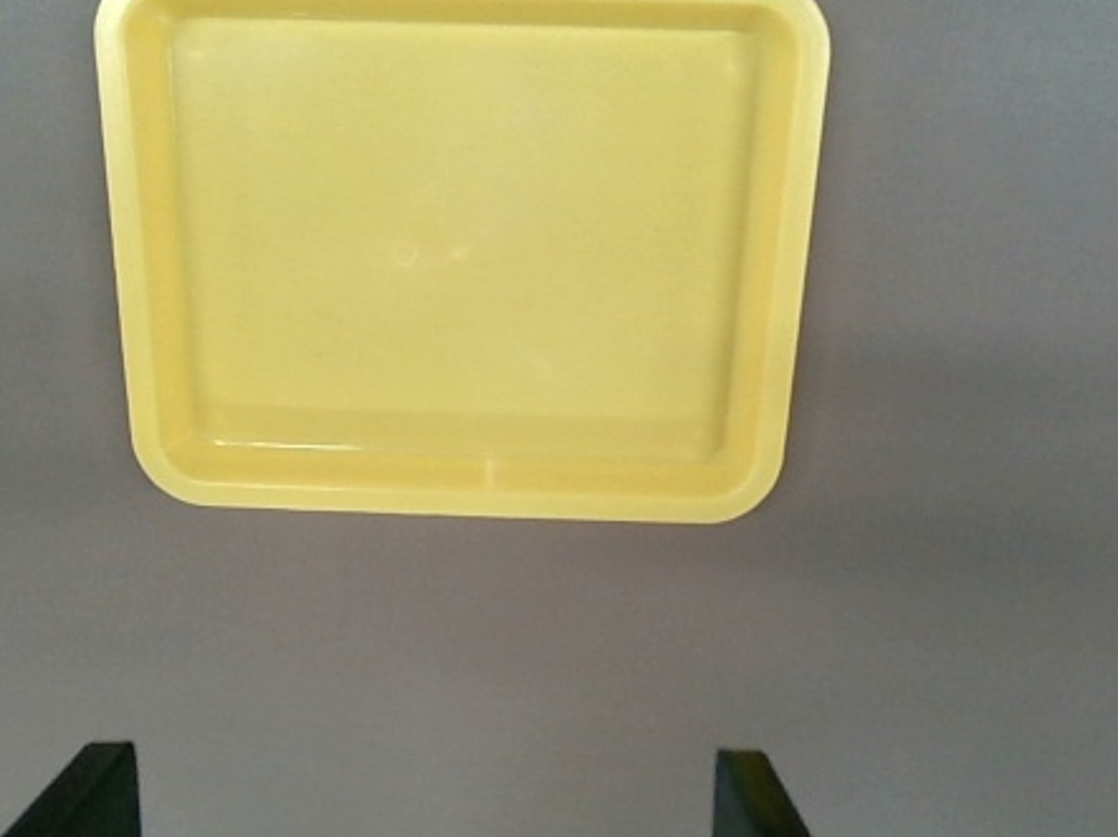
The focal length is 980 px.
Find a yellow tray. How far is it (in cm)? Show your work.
Pixel: (464, 221)
Edges: (114, 229), (804, 248)
Size in pixels = sqrt((804 - 114)^2 + (248 - 229)^2) = 690 px
Actual size ≈ 33.6 cm
Depth = focal length * actual size / size in pixels = 980 * 33.6 / 690 = 47.7 cm
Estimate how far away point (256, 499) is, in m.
0.511
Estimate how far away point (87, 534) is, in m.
0.551
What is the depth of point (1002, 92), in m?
0.465
